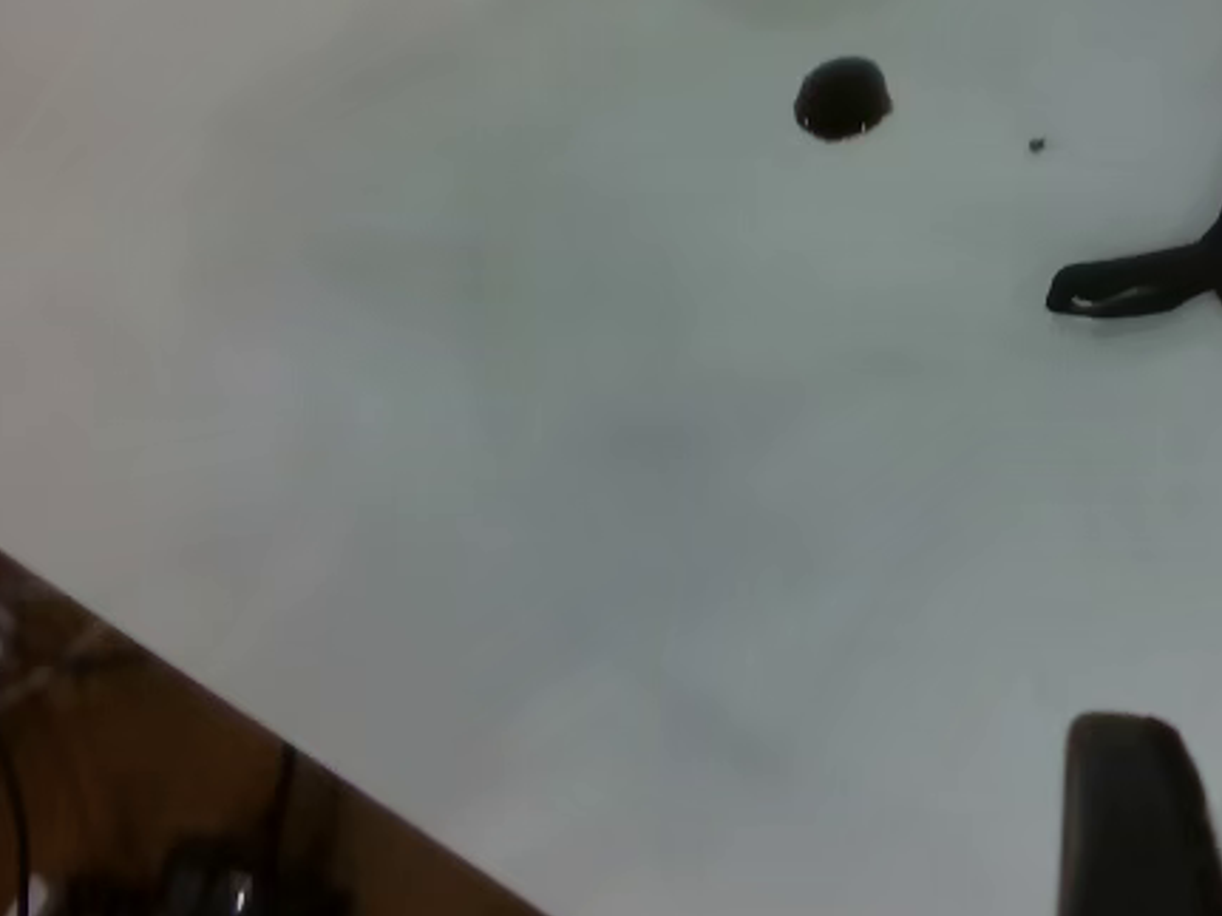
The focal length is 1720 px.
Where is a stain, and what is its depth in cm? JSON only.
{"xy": [840, 100], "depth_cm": 49.9}
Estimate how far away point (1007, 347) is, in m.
0.466
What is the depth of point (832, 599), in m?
0.456
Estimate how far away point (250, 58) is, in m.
0.547
